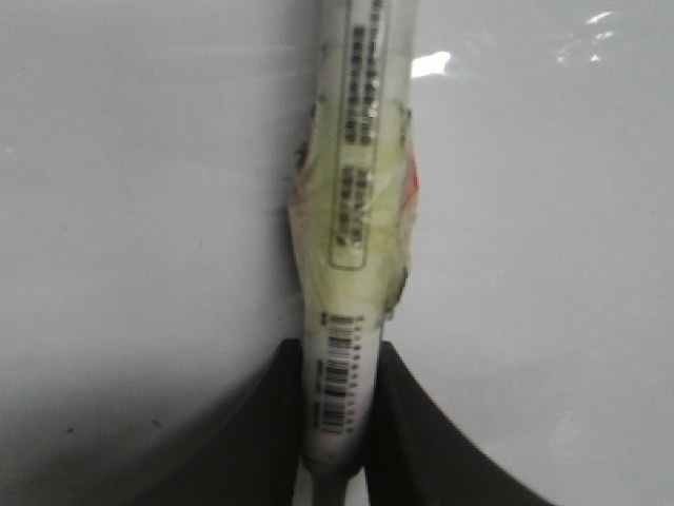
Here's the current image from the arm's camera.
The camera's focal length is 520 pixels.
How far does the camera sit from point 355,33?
Its depth is about 7.9 centimeters.
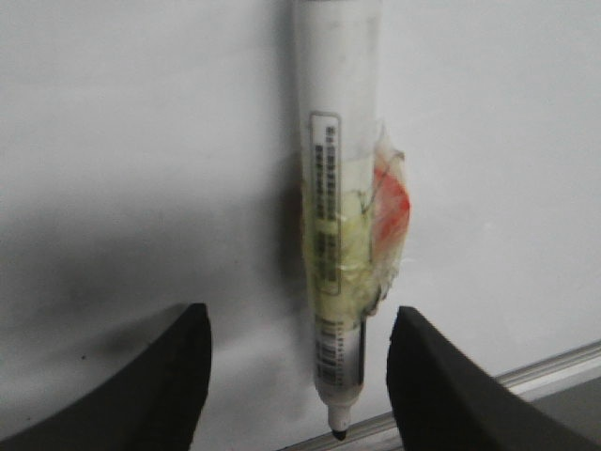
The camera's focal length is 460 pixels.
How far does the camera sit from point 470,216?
Its depth is about 13.4 centimeters.
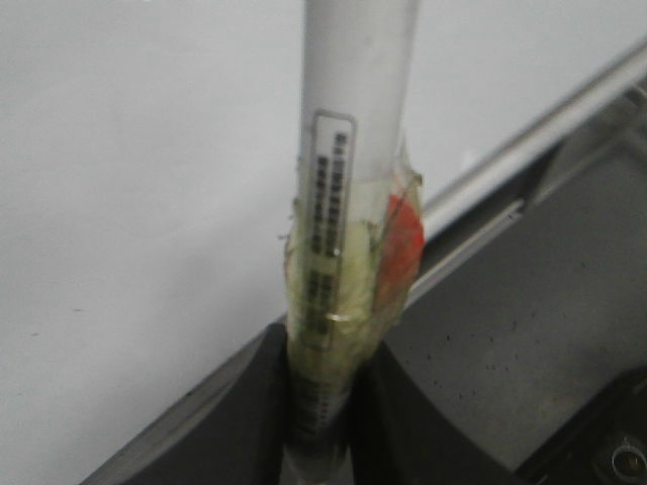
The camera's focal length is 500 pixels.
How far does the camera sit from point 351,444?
Its depth is about 10.4 centimeters.
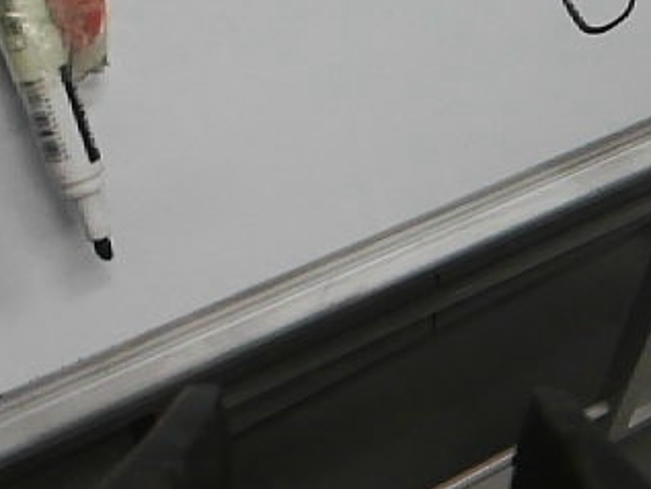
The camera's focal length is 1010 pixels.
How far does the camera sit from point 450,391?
Its depth is about 120.4 centimeters.
